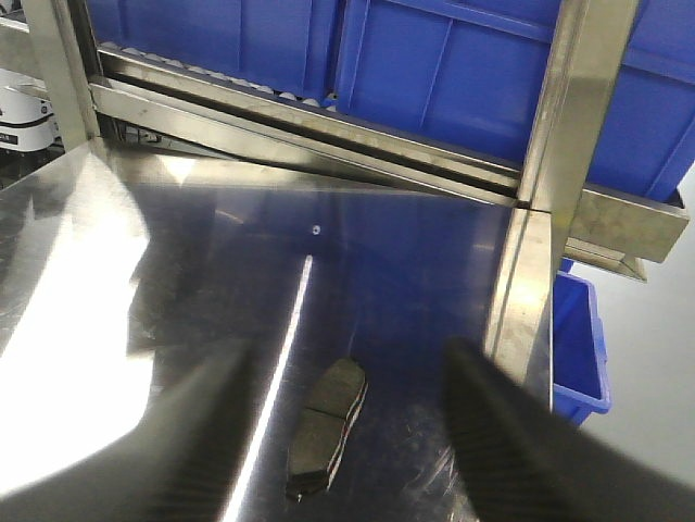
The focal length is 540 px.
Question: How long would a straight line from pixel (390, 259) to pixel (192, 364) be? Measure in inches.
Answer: 8.6 in

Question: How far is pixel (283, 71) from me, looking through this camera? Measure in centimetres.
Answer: 77.4 cm

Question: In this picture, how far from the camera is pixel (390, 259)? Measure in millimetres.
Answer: 541 mm

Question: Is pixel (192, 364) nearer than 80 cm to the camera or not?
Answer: Yes

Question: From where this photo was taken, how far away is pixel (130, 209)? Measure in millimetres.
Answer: 597 mm

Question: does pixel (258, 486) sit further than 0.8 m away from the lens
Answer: No

